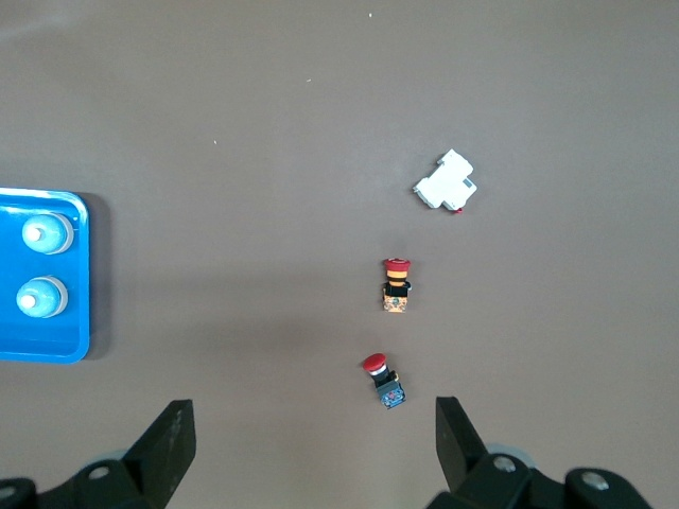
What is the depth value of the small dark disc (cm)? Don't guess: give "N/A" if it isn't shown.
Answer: N/A
